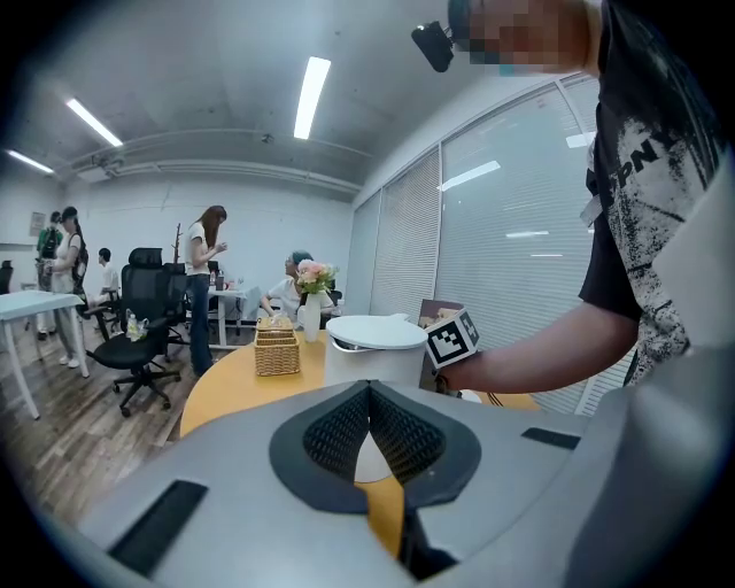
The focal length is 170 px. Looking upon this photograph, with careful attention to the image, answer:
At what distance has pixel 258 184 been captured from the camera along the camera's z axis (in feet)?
8.73

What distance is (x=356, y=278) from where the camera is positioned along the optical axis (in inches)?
113.30

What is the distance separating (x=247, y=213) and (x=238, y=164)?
2.877 ft

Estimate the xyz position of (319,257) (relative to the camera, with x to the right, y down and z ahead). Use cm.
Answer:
(-90.3, -72.9, 323.7)

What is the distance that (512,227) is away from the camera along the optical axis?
78.4cm

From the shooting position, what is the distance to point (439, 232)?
129.6 cm

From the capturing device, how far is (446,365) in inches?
10.05

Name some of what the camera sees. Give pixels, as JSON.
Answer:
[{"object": "kettle", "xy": [374, 349]}]

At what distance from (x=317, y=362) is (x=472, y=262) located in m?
1.09

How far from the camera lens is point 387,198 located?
2108 mm

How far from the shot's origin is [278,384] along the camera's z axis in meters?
0.41

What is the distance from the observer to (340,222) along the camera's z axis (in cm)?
332.9

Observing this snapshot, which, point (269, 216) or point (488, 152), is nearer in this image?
point (488, 152)

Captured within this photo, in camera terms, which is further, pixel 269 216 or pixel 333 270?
pixel 269 216

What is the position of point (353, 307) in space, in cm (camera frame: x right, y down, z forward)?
(-23.3, 20.1, 295.1)

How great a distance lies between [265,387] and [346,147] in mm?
3022

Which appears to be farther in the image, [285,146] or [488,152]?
[285,146]

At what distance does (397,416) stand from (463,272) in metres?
1.24
